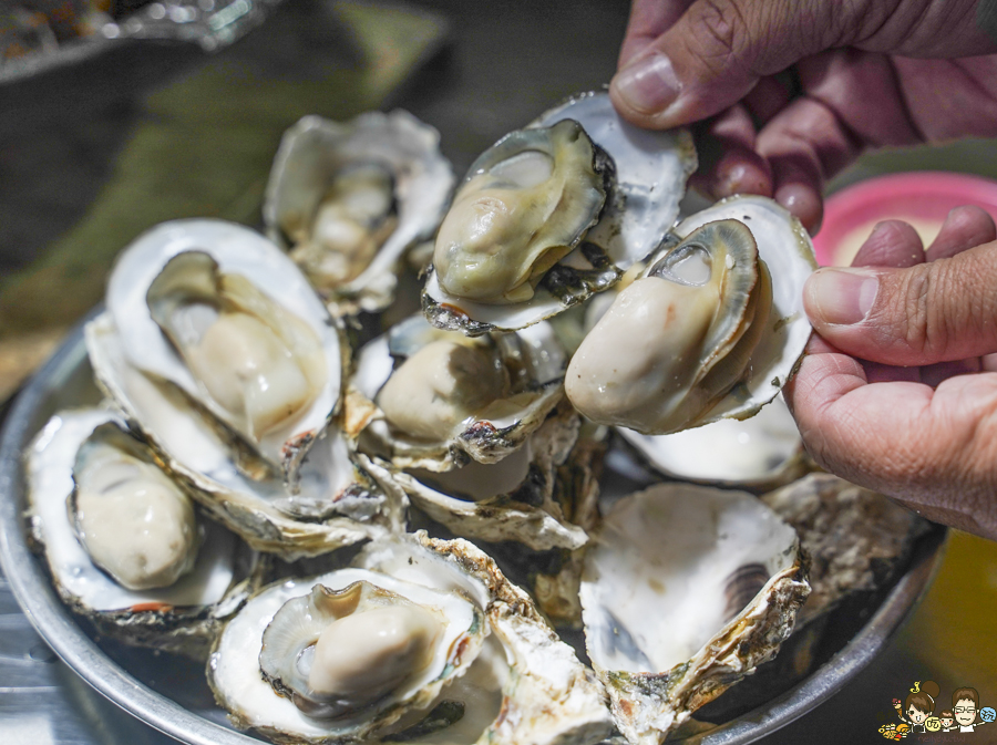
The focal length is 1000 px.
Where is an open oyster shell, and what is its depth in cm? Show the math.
Pixel: (229, 485)
Edges: (90, 359), (371, 536)
Span in pixels = sqrt((371 - 90)^2 + (536 - 359)^2) = 332 px
Real span ≈ 8.6 cm
Distance = focal length * real span / span in pixels = 1000 * 8.6 / 332 = 25.9 cm
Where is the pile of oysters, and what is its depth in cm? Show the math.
Pixel: (458, 445)
Edges: (26, 458), (916, 518)
Span in pixels = sqrt((916 - 26)^2 + (518 - 458)^2) = 892 px
Real span ≈ 22.3 cm
Distance = focal length * real span / span in pixels = 1000 * 22.3 / 892 = 25.0 cm
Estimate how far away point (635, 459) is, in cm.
29.0
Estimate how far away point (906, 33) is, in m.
0.270
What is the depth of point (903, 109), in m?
0.319
